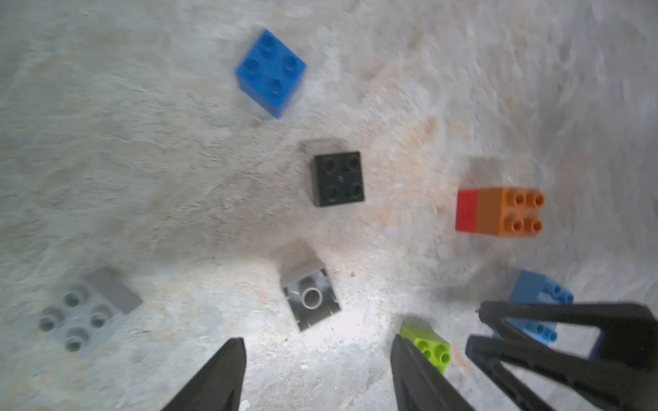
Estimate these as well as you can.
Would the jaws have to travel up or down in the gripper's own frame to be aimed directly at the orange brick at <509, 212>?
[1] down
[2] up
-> 2
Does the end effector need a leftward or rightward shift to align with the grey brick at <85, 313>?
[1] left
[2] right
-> 1
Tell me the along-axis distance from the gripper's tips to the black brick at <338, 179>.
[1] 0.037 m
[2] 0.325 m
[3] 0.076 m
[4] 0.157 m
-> 3
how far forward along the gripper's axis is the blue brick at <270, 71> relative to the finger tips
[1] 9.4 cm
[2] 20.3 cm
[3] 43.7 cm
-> 1
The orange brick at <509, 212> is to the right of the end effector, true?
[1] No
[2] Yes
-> 2
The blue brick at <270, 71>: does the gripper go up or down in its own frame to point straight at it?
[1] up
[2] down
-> 1
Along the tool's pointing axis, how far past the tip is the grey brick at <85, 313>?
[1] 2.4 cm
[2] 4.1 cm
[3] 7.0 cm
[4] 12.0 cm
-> 1
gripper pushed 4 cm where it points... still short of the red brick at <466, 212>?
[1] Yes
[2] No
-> 1
